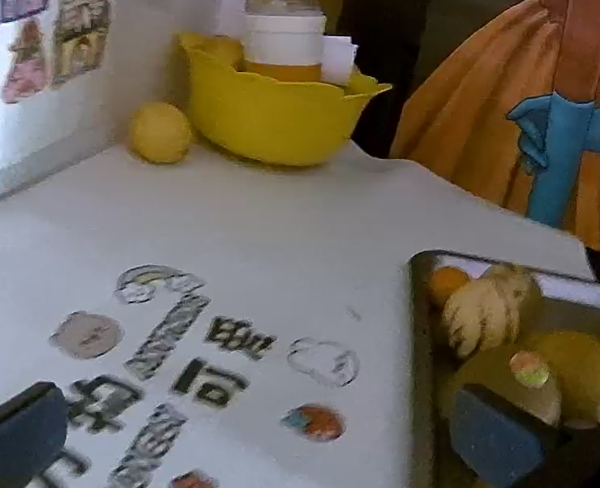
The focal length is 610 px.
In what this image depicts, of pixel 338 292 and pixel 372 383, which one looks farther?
pixel 338 292

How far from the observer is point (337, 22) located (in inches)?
27.02

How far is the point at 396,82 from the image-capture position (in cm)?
90.6

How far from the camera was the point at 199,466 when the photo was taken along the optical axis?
0.810 ft

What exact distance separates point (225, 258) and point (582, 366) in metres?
0.246

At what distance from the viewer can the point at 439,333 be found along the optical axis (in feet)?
1.287

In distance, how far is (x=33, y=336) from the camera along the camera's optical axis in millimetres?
288

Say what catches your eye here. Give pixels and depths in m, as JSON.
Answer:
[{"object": "yellow fruit", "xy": [158, 134], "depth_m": 0.519}, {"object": "white table", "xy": [91, 264], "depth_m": 0.364}, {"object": "yellow bowl", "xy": [280, 113], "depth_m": 0.541}]

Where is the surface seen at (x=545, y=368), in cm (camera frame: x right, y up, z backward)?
(12.9, -6.4, -29.1)

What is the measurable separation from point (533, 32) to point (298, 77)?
0.459 m

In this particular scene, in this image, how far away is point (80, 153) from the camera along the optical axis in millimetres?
488

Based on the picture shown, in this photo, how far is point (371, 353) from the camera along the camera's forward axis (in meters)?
0.361

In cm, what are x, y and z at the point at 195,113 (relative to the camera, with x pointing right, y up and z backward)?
(-10.4, 13.1, -59.1)

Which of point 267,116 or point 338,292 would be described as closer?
point 338,292

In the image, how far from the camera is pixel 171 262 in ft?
1.290

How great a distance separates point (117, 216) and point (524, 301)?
29.7 cm

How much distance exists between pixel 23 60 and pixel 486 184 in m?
0.753

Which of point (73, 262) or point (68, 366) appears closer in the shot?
point (68, 366)
